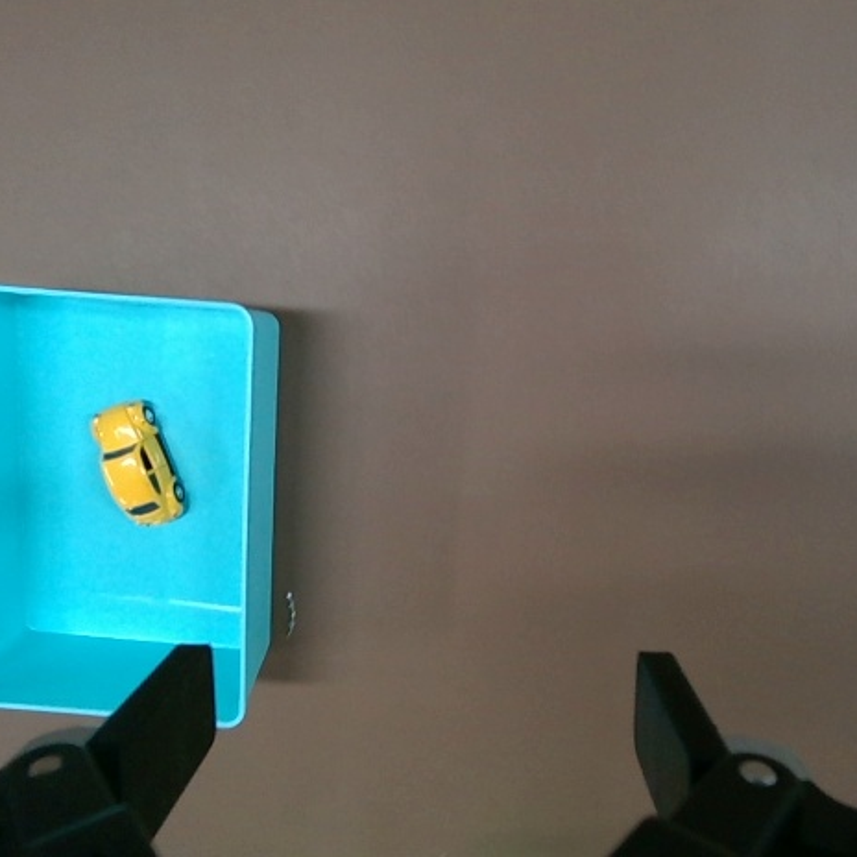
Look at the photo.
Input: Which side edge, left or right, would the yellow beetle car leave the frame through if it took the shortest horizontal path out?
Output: Left
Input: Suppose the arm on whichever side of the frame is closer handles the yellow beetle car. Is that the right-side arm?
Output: No
